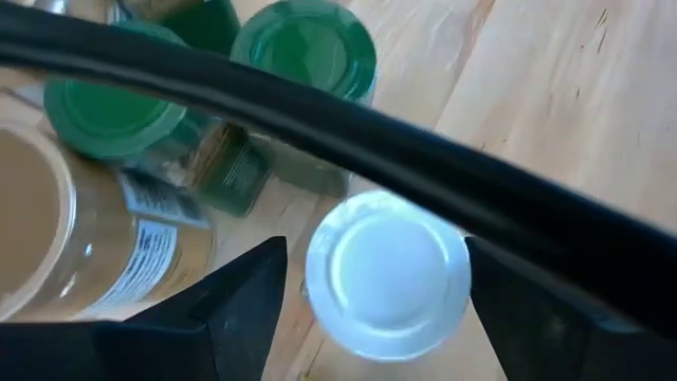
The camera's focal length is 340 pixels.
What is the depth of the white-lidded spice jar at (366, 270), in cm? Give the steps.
Real span ≈ 4.2 cm
Opposite edges: (310, 242), (462, 318)
Span in pixels = √((462 − 310)² + (318 − 242)²) = 170 px
Depth = focal length × real span / span in pixels = 340 × 4.2 / 170 = 8.4 cm
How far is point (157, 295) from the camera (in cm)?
16.0
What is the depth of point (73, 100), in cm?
9.7
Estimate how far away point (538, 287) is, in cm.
7.1
